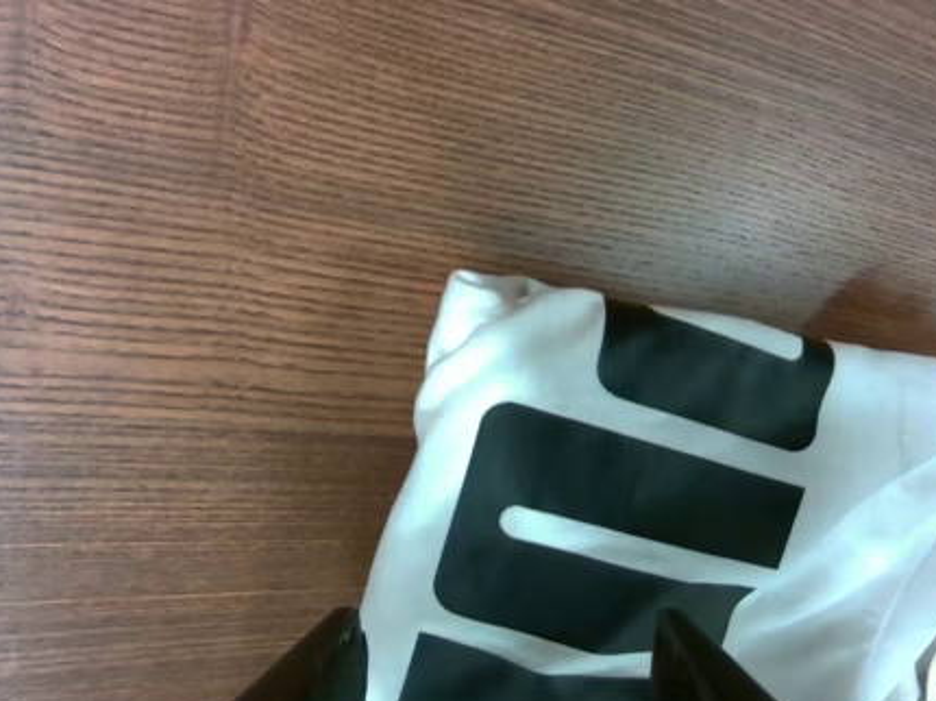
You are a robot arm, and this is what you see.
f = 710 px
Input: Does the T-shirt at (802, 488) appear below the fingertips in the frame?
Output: no
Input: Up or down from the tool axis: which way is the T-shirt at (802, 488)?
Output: down
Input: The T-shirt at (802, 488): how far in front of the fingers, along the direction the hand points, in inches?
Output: 3.1
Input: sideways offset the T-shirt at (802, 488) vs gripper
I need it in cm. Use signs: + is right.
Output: 7.3
